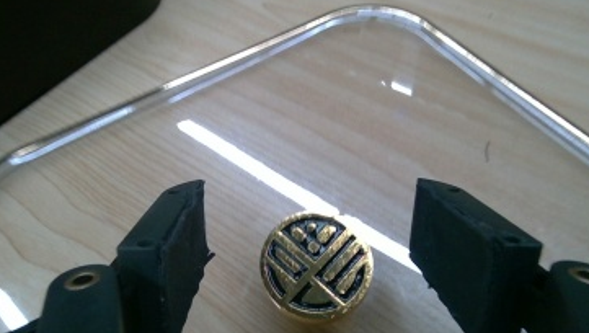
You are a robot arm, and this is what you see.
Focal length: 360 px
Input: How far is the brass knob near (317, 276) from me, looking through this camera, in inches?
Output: 3.9 in
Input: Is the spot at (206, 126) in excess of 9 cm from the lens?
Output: Yes
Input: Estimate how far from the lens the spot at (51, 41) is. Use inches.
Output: 7.2 in
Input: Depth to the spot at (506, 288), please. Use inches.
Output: 2.7 in
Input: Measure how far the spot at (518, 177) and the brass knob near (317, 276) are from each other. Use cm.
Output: 10.3 cm
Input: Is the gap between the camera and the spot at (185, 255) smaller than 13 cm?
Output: Yes
